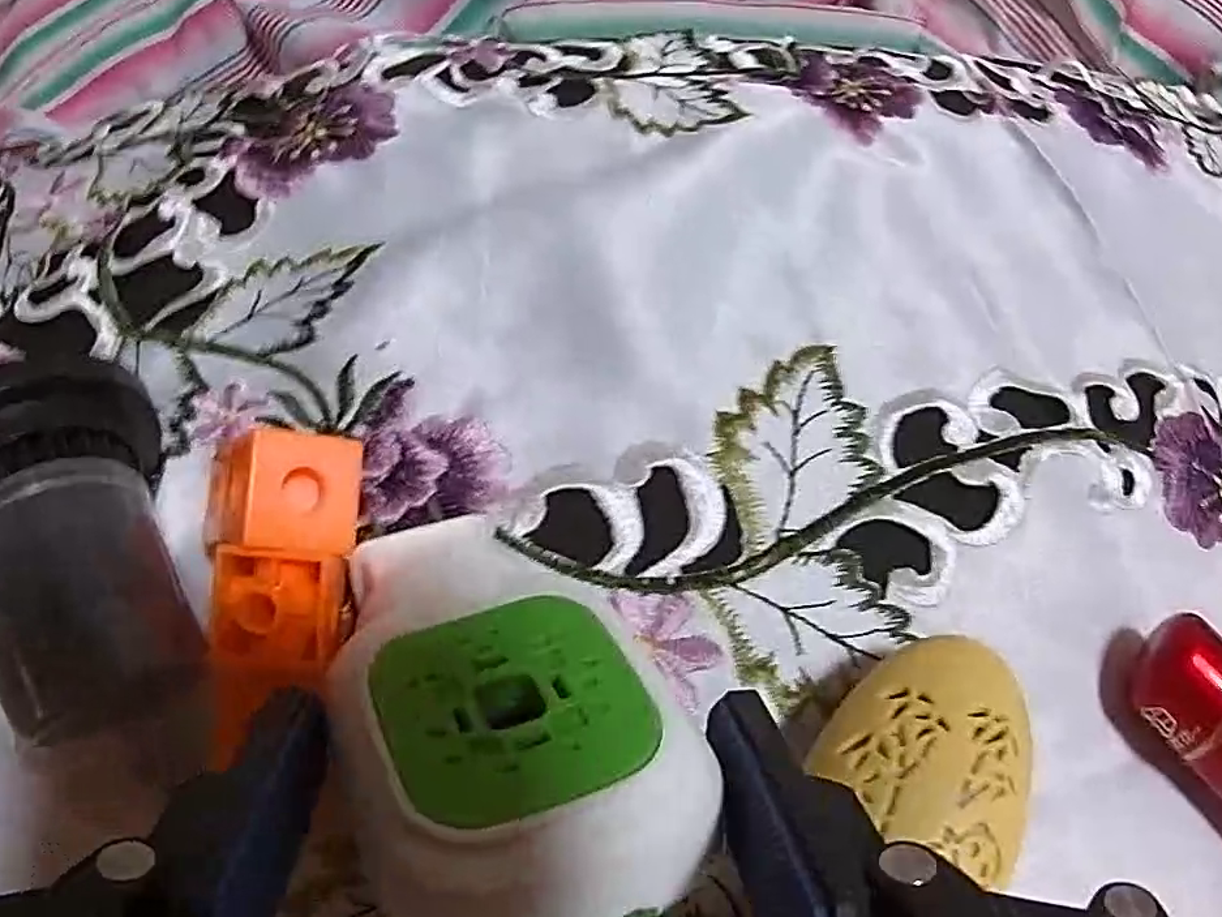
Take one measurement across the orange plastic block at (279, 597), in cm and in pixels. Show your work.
Physical span ≈ 2.3 cm
Edge pixels: (211, 591), (350, 604)
Apparent span = sqrt((350 - 211)^2 + (604 - 591)^2) = 140 px
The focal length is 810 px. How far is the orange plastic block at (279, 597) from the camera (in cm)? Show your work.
Depth = focal length * physical span / apparent span = 810 * 2.3 / 140 = 13.3 cm
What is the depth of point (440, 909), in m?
0.091
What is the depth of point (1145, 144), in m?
0.240
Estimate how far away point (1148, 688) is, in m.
0.126
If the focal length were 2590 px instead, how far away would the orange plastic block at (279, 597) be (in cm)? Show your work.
Depth = focal length * physical span / apparent span = 2590 * 2.3 / 140 = 42.5 cm
